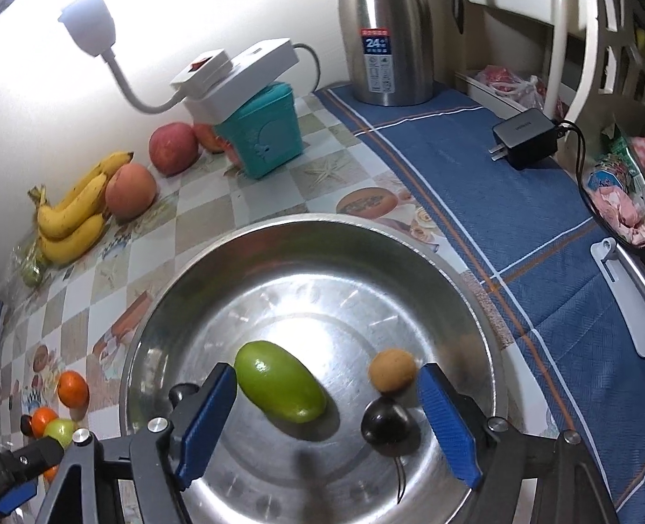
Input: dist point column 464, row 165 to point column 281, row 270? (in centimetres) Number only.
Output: 20.7
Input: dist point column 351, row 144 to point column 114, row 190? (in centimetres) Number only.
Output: 28.9
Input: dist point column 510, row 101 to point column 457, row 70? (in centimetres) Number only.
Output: 13.4
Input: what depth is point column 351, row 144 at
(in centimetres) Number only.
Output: 29.9
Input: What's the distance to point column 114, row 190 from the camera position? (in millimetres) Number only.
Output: 277
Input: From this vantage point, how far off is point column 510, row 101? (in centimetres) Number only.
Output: 32.5
